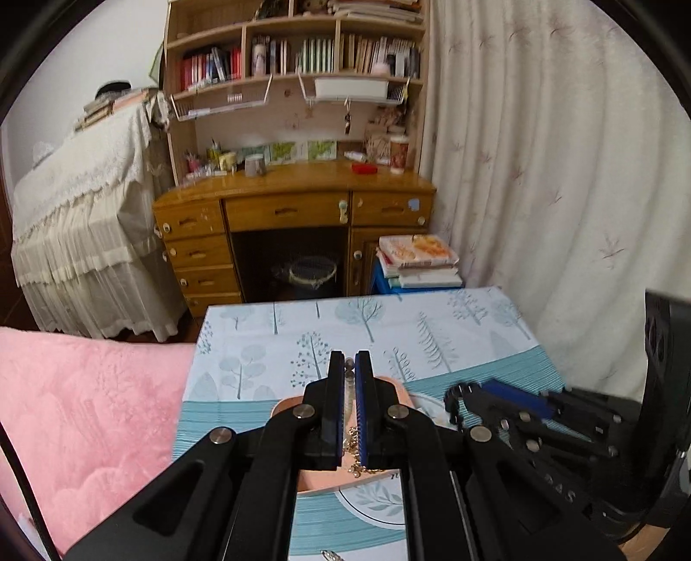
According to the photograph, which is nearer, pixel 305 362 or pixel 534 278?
pixel 305 362

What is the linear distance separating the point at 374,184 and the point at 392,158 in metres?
0.243

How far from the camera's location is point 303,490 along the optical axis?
0.258 m

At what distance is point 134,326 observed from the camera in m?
1.129

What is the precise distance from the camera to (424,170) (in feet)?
3.544

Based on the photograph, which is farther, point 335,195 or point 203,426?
point 335,195

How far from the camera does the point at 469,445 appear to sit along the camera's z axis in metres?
0.061

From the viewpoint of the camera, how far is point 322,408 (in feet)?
0.275

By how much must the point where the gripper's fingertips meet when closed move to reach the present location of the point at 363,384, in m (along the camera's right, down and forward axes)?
(0.008, 0.000, -0.034)

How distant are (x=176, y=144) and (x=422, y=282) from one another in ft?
4.195

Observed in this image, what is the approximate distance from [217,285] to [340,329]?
90.3 centimetres

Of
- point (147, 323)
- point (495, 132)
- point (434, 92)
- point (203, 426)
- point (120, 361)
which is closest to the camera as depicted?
point (203, 426)

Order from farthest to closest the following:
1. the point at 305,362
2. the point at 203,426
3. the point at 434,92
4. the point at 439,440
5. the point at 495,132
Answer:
1. the point at 434,92
2. the point at 495,132
3. the point at 305,362
4. the point at 203,426
5. the point at 439,440

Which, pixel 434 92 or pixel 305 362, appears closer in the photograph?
pixel 305 362

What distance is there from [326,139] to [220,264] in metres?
0.863

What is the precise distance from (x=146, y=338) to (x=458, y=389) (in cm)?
156.4

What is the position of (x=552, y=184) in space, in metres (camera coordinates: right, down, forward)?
(0.491, -0.255, 0.441)

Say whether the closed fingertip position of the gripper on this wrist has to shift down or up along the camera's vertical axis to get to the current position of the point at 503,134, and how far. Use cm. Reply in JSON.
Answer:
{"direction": "up", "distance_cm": 48.0}

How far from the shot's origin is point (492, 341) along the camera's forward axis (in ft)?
1.476

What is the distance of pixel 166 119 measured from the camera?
2.583 feet

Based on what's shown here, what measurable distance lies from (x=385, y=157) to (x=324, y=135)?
14.20 inches

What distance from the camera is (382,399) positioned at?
0.296 feet

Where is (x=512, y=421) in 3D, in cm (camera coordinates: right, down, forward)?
(9.7, 7.4, 11.6)

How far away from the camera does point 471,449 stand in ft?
0.195

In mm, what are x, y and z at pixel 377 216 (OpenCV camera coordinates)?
(133, -305, 1025)

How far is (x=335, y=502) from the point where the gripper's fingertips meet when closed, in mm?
251

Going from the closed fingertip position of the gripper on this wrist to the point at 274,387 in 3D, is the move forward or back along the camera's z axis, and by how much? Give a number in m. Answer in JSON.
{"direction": "forward", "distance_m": 0.248}
